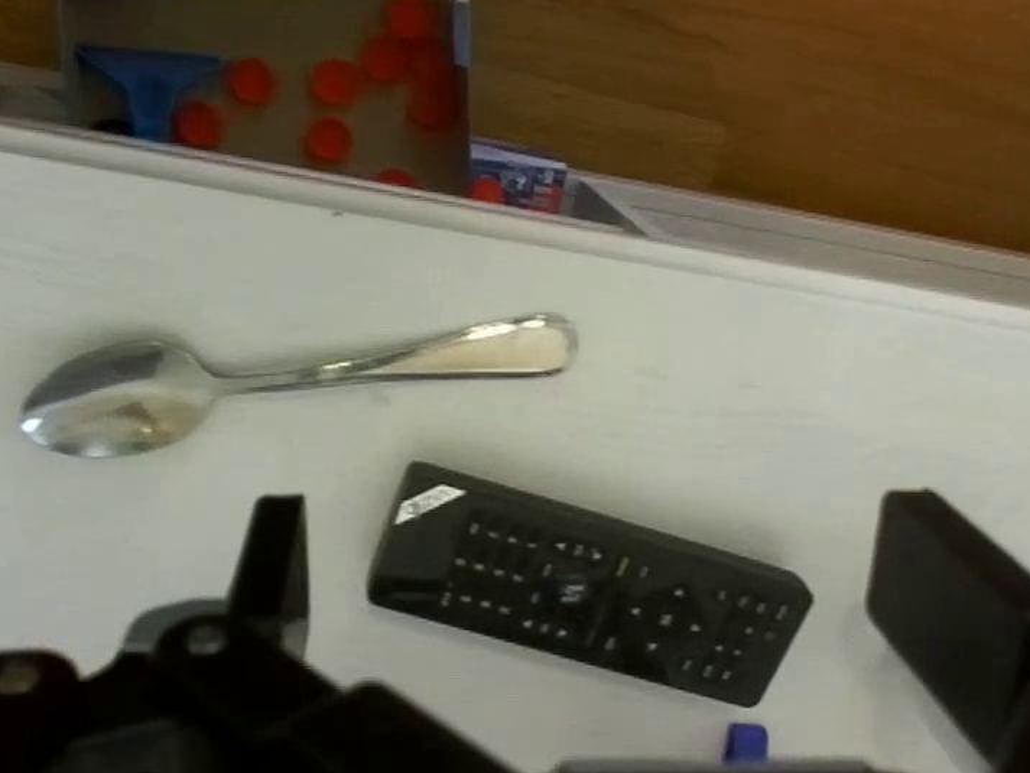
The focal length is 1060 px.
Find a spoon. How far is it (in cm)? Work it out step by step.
Location: (119, 399)
Endpoints: (21, 418), (559, 315)
Apparent size = sqrt((559 - 21)^2 + (418 - 315)^2) = 548 px
Actual size: about 19.1 cm
Depth = focal length * actual size / apparent size = 1060 * 19.1 / 548 = 36.9 cm
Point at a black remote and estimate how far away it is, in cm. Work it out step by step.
Location: (595, 583)
Endpoints: (384, 529), (787, 647)
Apparent size = sqrt((787 - 384)^2 + (647 - 529)^2) = 420 px
Actual size: about 15.8 cm
Depth = focal length * actual size / apparent size = 1060 * 15.8 / 420 = 39.9 cm
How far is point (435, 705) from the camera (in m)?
0.437
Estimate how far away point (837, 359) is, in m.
0.386
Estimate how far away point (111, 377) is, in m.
0.362
